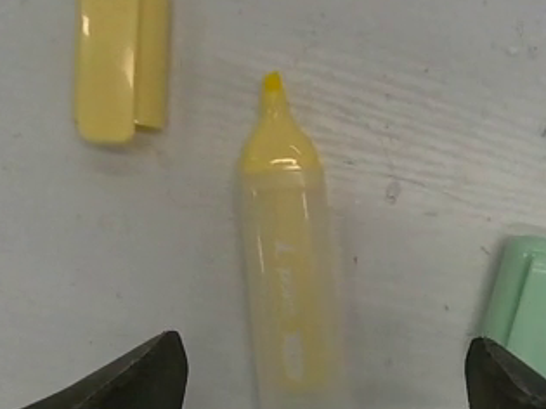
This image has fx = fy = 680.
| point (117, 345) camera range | 198 mm |
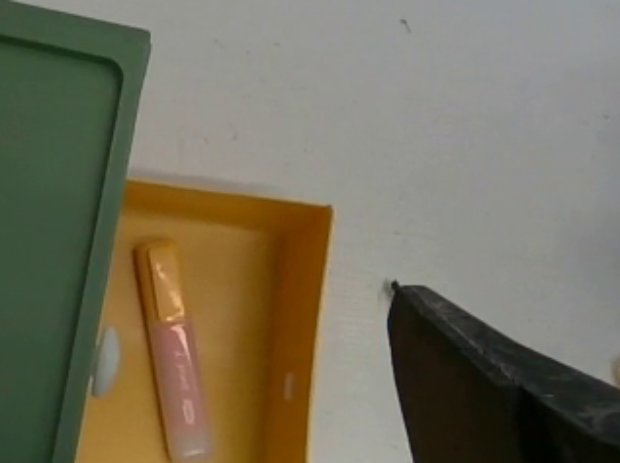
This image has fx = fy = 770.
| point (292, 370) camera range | 395 mm |
